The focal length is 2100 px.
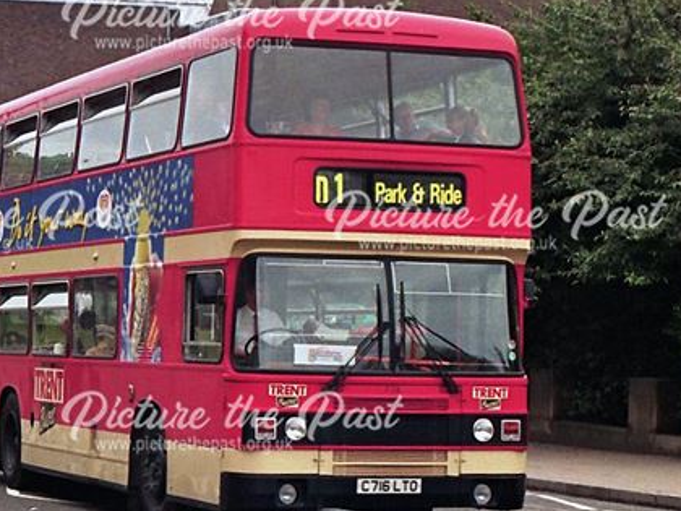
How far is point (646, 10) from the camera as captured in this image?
2770 centimetres

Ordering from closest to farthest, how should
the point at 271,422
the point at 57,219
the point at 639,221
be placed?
the point at 271,422
the point at 57,219
the point at 639,221

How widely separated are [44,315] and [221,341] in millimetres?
4996

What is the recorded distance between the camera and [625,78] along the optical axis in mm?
27861

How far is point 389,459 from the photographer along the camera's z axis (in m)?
15.9

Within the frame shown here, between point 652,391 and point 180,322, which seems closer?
point 180,322

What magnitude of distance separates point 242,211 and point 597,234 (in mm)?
11671

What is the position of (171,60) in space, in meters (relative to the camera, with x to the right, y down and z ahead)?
(-1.42, -1.63, 17.54)

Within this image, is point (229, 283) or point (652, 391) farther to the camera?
point (652, 391)

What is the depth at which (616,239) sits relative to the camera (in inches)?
1009

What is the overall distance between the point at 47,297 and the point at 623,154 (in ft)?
29.9

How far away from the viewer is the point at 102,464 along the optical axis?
18.6 metres

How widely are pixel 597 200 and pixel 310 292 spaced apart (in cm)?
1099

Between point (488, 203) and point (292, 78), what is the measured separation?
185 centimetres

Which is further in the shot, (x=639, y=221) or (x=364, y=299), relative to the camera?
(x=639, y=221)

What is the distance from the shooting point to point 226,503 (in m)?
15.8

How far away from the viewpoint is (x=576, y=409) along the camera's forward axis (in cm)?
2900

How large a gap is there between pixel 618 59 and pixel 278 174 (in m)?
12.6

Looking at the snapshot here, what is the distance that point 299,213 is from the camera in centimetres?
1593

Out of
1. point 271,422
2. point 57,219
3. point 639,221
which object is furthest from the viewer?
point 639,221

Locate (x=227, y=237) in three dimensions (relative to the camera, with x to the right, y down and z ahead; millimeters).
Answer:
(-854, -135, 15899)

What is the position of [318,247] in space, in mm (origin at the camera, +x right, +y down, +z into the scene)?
(-167, -62, 15966)

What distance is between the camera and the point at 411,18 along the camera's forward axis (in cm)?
1677
